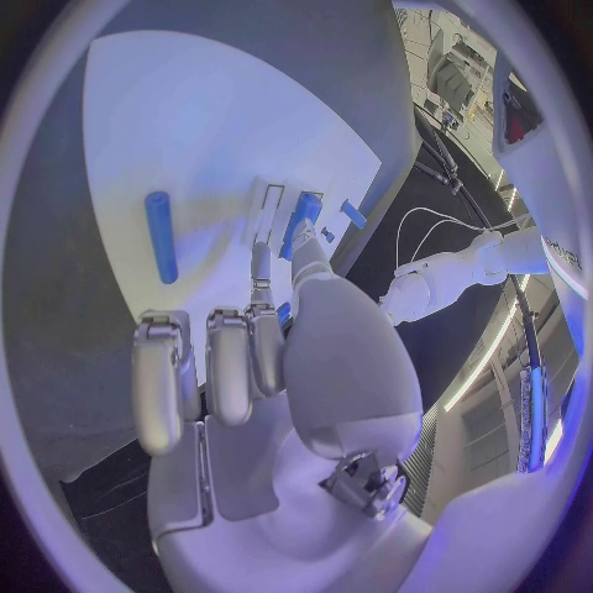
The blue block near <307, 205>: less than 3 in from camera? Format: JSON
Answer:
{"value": false}
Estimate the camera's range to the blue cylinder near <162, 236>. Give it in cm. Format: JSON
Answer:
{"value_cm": 7.5}
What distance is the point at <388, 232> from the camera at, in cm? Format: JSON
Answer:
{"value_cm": 63.6}
